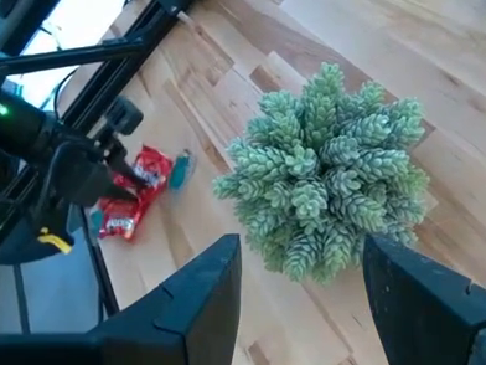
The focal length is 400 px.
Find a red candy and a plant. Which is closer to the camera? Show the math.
Red candy: at (123, 212), depth ≈ 53.7 cm
Plant: at (325, 186), depth ≈ 25.3 cm
Comparison: 25.3 < 53.7
Closer: plant
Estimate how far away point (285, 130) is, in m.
0.261
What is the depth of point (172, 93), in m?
0.583
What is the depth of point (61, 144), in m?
0.419
